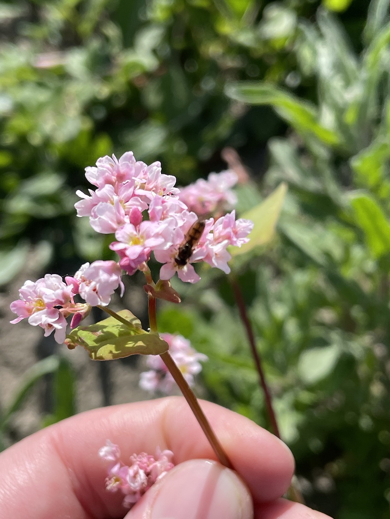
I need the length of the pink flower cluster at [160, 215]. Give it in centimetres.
2.8

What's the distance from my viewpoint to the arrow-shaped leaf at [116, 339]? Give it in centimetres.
11.0

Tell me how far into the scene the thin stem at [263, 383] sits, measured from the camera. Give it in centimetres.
14.5

